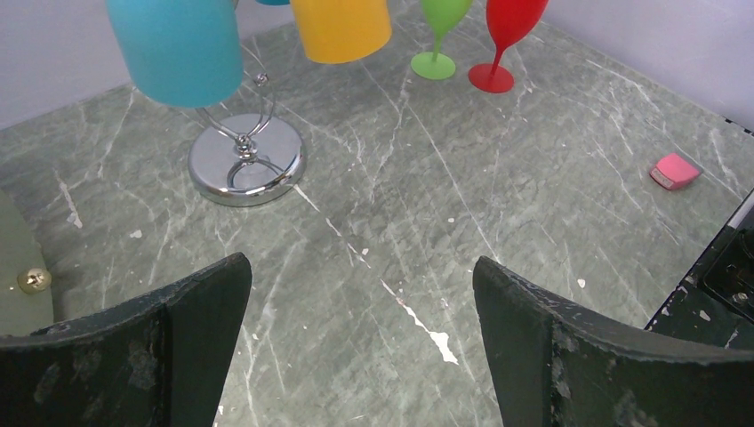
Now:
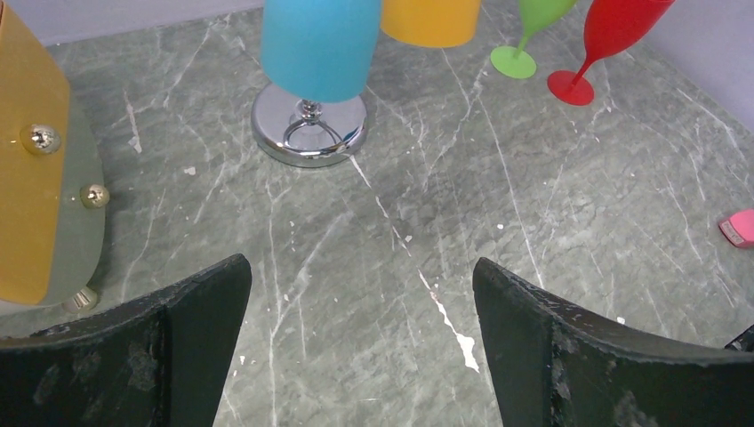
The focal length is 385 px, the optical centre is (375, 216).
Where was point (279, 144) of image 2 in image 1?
[223, 189]
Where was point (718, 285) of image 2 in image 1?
[661, 228]
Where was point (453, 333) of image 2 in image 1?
[426, 332]
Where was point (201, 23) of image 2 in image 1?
[124, 89]
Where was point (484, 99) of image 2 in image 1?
[412, 105]
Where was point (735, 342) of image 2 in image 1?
[687, 276]
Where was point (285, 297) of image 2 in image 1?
[254, 336]
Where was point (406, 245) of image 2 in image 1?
[364, 258]
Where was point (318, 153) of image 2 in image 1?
[263, 189]
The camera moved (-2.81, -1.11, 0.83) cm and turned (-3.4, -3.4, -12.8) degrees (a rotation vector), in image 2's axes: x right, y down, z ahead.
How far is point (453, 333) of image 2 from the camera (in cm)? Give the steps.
Match in image 1: (426, 332)
Lens distortion: small
With the camera's turn undone = (426, 332) rotated by (3.4, 3.4, 12.8) degrees = (424, 319)
Parallax in x = 424 - 453 = -29 px
Pixels from centre = 424 - 375 = 49 px
Depth = (focal length · move right - pixels from centre · move ahead) / parallax = (385 · (-2.81) - 49 · 0.83) / (-29) = (-1081.85 - 40.67) / (-29) = -1122.52 / (-29) = 38.7 cm
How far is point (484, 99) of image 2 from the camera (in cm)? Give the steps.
Match in image 1: (412, 105)
Lens distortion: small
With the camera's turn undone = (412, 105) rotated by (3.4, 3.4, 12.8) degrees = (463, 93)
Parallax in x = 463 - 484 = -21 px
Pixels from centre = 463 - 375 = 88 px
Depth = (focal length · move right - pixels from centre · move ahead) / parallax = (385 · (-2.81) - 88 · 0.83) / (-21) = (-1081.85 - 73.04) / (-21) = -1154.89 / (-21) = 55.0 cm
